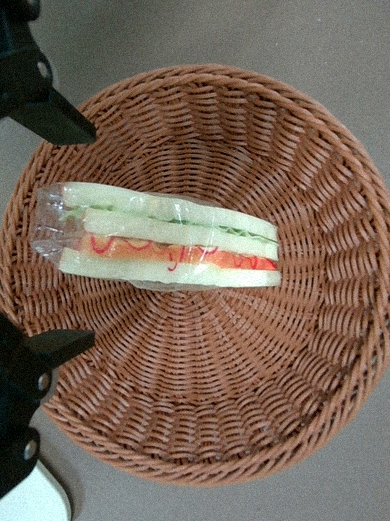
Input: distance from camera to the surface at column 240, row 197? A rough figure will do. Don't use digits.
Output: Two hundred fifty-two millimetres
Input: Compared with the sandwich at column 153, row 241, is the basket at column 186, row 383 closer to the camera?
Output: Nope
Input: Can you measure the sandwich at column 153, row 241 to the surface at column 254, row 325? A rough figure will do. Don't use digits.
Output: One hundred seventeen millimetres
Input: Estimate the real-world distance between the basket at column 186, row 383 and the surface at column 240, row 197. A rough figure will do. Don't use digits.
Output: One hundred fifty-seven millimetres
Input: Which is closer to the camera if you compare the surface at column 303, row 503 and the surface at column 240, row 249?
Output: The surface at column 240, row 249
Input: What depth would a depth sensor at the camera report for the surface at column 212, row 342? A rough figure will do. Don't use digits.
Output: Two hundred fifty millimetres
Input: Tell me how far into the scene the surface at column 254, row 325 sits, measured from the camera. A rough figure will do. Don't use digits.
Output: Two hundred forty-six millimetres
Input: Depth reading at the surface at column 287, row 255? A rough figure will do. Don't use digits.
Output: Two hundred forty-four millimetres
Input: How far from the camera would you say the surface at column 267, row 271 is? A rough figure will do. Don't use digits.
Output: Two hundred sixteen millimetres
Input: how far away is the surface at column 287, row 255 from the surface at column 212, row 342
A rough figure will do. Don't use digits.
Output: Ninety millimetres
